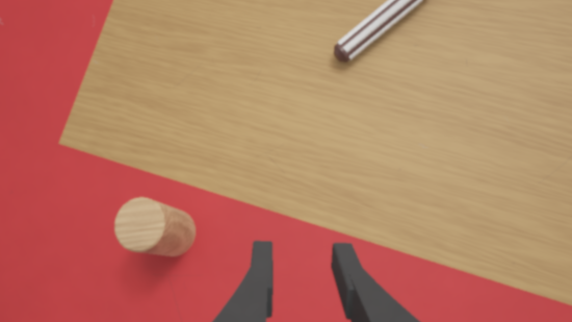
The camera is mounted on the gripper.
end effector lateral offset to the cylinder (inches; count right as positive): -3
finger alignment to the screwdriver (inches; use signs: + is right and down): [+2, -4]
Euclidean distance to the surface at (398, 125) from fingertips (inches): 6
camera-to-screwdriver distance (inches): 11
gripper aim correction toward the surface at (384, 40) (inches; count right and down as positive): [+2, -3]
end effector to the surface at (384, 40) axial (inches): 6
